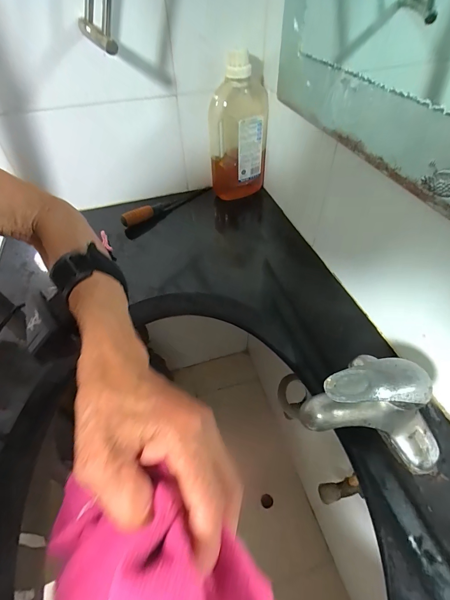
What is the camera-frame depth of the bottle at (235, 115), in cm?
59.4
